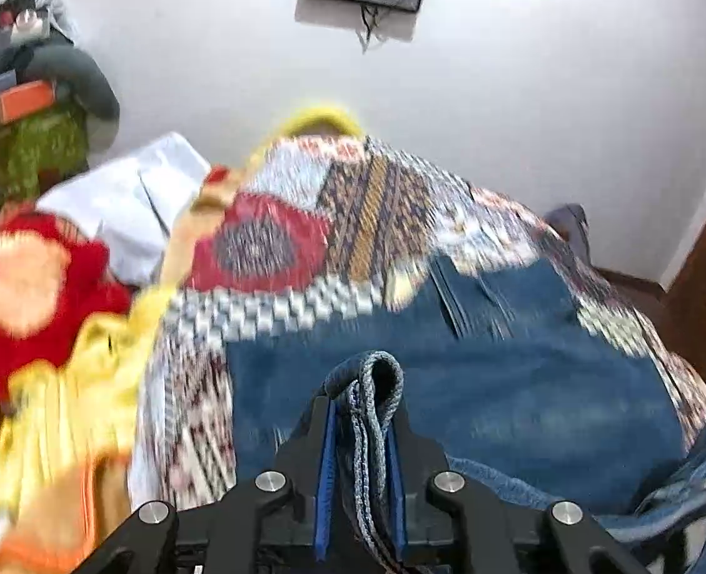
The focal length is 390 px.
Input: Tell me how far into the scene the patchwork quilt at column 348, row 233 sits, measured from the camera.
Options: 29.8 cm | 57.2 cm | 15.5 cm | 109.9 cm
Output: 57.2 cm
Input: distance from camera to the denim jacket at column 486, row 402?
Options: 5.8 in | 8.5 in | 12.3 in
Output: 12.3 in
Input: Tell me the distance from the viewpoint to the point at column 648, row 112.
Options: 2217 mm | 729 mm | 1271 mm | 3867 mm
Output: 1271 mm
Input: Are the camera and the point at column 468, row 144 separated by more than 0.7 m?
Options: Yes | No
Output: Yes
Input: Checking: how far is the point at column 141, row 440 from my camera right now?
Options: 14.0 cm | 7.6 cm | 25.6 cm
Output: 25.6 cm
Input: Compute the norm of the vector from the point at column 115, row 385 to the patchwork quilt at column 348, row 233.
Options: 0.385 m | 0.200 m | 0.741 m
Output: 0.385 m
